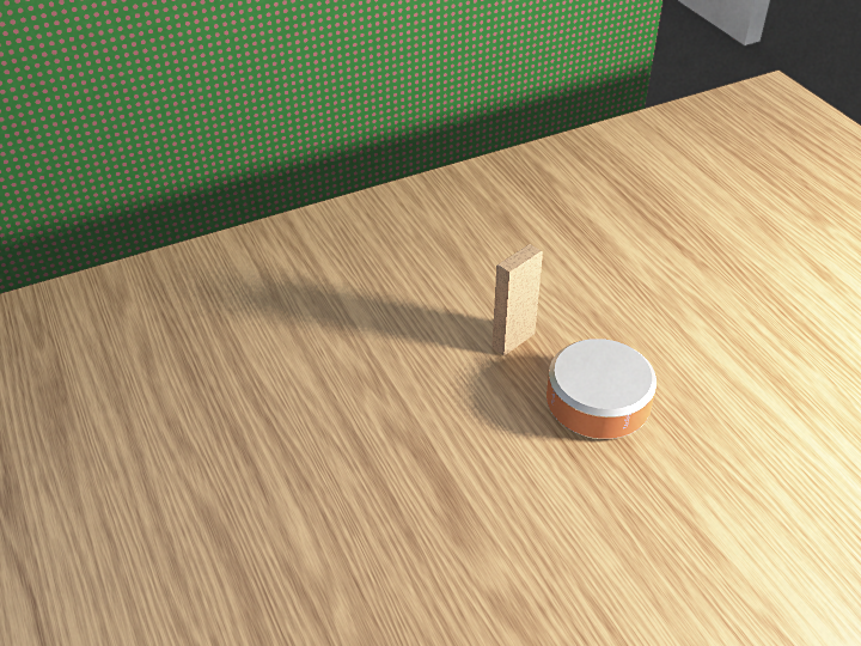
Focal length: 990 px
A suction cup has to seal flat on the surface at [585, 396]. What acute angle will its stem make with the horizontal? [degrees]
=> 90
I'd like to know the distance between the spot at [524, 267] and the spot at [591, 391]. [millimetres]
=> 113
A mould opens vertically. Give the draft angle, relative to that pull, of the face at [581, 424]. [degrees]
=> 0
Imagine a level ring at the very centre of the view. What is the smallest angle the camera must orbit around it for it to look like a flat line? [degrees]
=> 44
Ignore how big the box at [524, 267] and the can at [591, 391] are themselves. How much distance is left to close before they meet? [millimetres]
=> 47
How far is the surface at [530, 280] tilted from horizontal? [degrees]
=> 90
